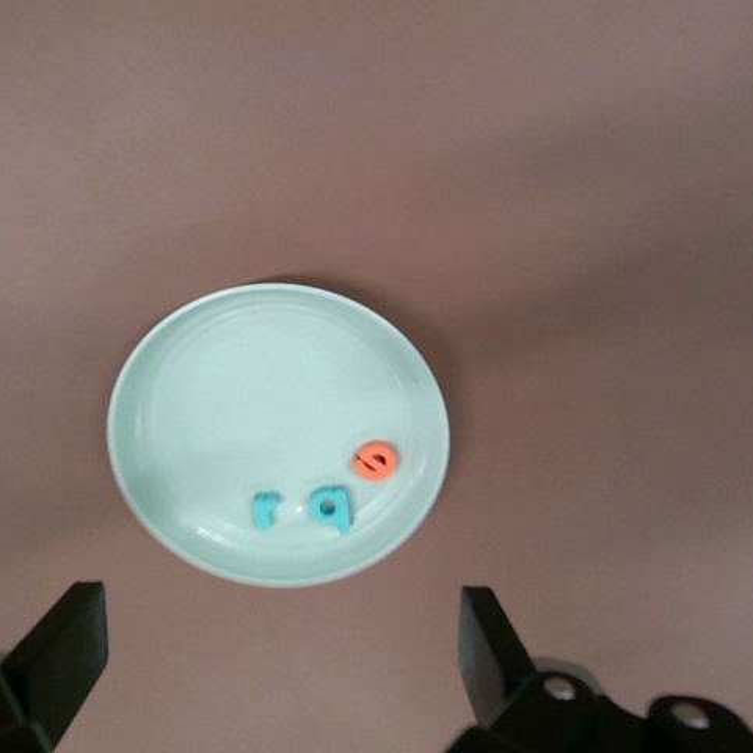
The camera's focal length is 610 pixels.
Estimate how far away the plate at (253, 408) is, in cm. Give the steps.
Actual span ≈ 19.8 cm
Opposite edges: (107, 435), (447, 435)
Apparent span = 447 − 107 = 340 px
Depth = focal length × actual span ÷ apparent span = 610 × 19.8 ÷ 340 = 35.5 cm
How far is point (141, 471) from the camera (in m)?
0.37
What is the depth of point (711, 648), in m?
0.44
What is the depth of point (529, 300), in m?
0.34
